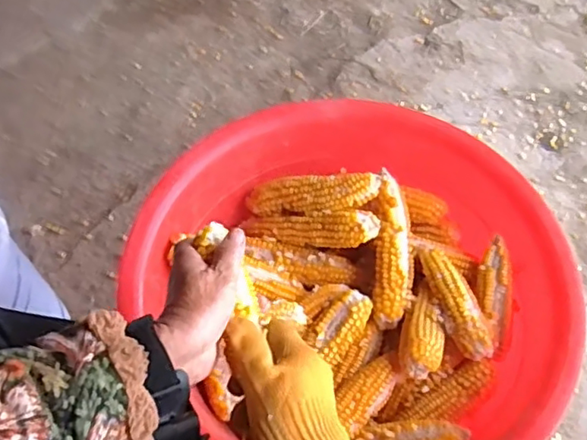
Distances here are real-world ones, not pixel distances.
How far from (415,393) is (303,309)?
0.15 meters

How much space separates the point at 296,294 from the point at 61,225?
0.60 m

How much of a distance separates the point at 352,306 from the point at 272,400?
233 millimetres

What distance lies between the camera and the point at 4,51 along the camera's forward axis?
138.9cm

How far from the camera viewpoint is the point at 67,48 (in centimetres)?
138.1

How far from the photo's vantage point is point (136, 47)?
1.38m

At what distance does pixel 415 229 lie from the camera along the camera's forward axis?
0.72m

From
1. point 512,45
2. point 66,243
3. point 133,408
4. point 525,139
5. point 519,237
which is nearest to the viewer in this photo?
point 133,408

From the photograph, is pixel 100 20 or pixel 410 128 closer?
pixel 410 128

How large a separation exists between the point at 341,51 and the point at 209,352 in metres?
1.06

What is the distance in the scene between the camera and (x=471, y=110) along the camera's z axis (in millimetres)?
1251

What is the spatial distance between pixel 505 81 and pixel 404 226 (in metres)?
0.78

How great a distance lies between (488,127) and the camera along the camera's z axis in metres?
1.23

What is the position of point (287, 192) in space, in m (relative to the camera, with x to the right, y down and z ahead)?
(-0.007, -0.032, 0.692)

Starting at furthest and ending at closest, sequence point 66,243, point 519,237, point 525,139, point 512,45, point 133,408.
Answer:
point 512,45, point 525,139, point 66,243, point 519,237, point 133,408

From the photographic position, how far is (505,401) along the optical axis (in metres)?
0.58

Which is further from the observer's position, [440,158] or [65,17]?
[65,17]

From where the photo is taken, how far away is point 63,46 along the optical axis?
1.39 meters

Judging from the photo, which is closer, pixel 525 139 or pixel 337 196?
pixel 337 196

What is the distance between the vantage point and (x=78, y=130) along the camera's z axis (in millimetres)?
1215

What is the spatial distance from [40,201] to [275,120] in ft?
2.07

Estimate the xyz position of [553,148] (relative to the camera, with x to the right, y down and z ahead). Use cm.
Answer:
(54.5, -15.1, 121.4)

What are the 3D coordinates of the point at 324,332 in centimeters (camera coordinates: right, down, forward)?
(3.3, 11.9, 62.5)
